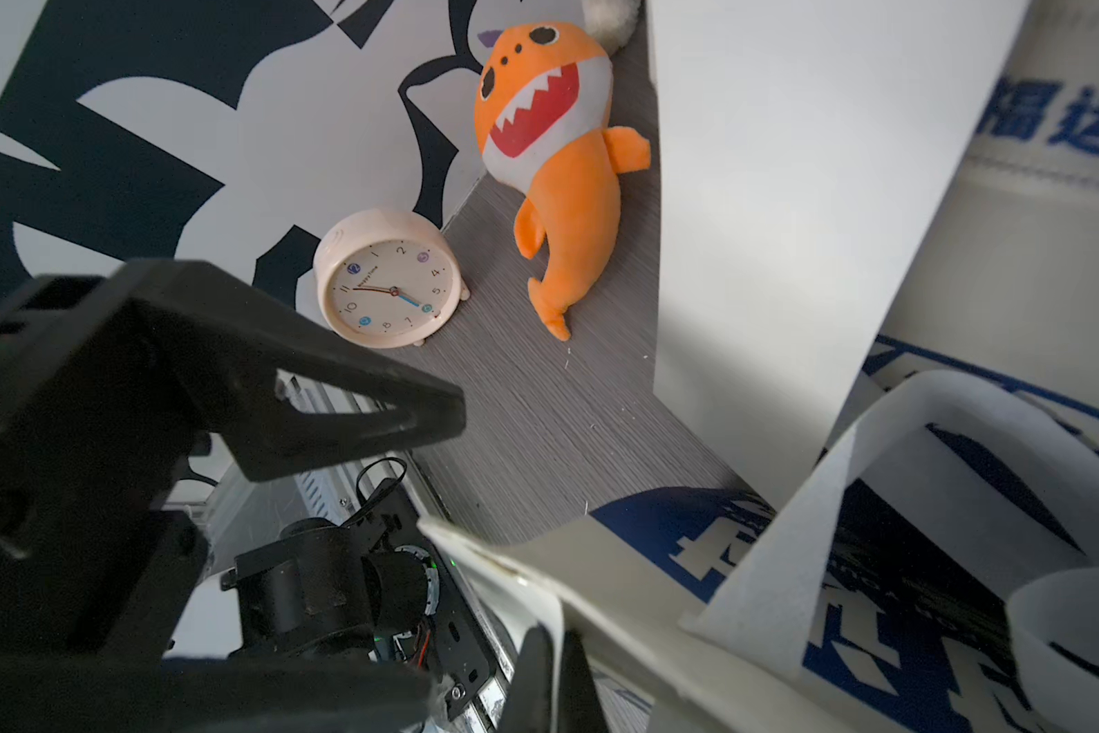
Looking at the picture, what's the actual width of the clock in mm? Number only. 121
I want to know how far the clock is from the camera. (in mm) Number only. 415
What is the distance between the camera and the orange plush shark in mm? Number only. 363
